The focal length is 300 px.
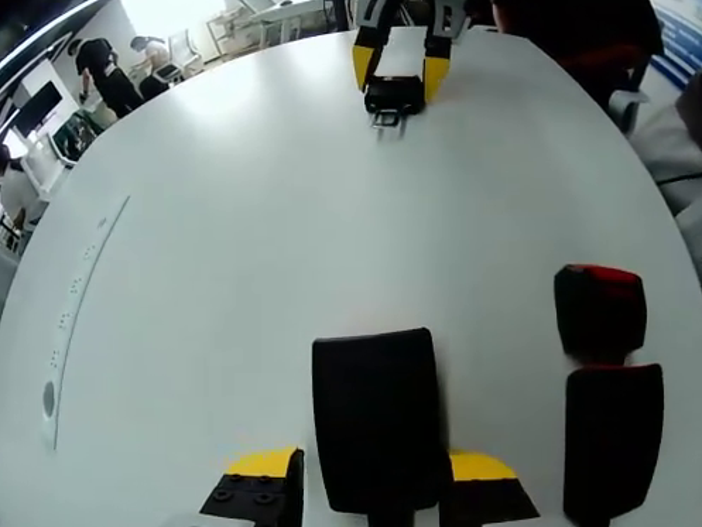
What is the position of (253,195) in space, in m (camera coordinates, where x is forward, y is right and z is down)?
(0.227, -0.077, -0.055)

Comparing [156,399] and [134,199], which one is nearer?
[156,399]

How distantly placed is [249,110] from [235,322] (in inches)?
10.96

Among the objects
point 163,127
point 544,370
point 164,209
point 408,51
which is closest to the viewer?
point 544,370

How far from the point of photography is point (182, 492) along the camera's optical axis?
0.392 feet

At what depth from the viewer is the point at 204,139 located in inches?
12.34

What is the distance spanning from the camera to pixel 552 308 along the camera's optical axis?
5.37 inches

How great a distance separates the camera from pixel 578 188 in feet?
0.573

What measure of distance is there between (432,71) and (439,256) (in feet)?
0.577

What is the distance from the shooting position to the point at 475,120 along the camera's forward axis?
23.0 centimetres

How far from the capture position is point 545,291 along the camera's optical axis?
5.60 inches

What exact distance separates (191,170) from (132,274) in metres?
0.126

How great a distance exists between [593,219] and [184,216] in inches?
12.89

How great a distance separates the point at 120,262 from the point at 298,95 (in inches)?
10.45

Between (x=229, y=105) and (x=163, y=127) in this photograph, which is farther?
(x=163, y=127)

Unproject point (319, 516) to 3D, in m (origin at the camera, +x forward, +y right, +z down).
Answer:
(0.106, -0.017, 0.120)

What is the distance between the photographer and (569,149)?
7.81 inches

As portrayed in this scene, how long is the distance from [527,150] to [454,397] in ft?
0.653

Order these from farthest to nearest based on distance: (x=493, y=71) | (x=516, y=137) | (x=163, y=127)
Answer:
(x=163, y=127) → (x=493, y=71) → (x=516, y=137)

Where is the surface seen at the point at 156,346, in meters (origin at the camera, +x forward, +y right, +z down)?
(0.175, -0.140, 0.053)

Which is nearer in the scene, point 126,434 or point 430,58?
point 126,434

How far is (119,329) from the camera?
0.193 m

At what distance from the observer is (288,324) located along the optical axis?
162 millimetres
